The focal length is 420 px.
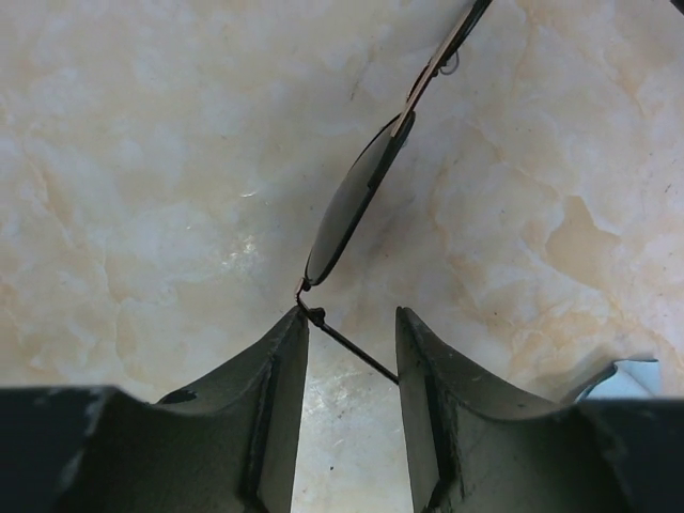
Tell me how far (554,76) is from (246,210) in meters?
0.132

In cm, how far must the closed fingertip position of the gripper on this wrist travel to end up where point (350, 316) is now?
2.3

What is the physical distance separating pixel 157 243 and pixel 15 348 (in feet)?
0.232

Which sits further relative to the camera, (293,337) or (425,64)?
(425,64)

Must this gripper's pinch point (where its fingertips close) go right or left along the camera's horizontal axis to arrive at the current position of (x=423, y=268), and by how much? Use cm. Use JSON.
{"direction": "right", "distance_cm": 3.0}

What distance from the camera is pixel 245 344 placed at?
0.170 metres

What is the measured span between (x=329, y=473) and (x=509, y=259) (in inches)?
4.79

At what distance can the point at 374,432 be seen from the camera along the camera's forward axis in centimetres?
18.2

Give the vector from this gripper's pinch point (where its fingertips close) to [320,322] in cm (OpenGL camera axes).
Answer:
(-1.2, -0.7, -2.0)

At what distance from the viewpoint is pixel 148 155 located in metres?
0.154

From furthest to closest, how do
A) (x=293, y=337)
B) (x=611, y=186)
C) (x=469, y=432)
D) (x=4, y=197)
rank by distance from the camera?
(x=611, y=186)
(x=4, y=197)
(x=293, y=337)
(x=469, y=432)

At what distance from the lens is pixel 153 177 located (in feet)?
0.511

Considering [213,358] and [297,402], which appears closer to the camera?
[297,402]

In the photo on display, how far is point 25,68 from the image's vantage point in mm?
146

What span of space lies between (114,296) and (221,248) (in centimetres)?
4.6

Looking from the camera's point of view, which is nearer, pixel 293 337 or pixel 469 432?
pixel 469 432

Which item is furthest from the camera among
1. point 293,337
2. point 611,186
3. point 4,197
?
point 611,186

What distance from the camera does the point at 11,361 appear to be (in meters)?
0.163

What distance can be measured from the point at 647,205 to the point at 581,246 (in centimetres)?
3.3

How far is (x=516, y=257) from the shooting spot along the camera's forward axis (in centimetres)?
17.4

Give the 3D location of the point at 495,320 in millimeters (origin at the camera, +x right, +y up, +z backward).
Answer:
(63, -27, -178)

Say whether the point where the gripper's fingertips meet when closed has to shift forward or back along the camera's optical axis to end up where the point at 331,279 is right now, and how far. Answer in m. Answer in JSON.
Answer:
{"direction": "forward", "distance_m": 0.019}

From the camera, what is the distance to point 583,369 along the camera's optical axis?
186mm

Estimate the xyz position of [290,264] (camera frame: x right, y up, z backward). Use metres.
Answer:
(-0.023, -0.003, -0.166)

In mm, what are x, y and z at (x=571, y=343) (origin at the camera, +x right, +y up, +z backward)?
(99, -38, -183)

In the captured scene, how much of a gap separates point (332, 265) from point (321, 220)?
18 millimetres

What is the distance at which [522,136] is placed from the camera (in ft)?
0.544
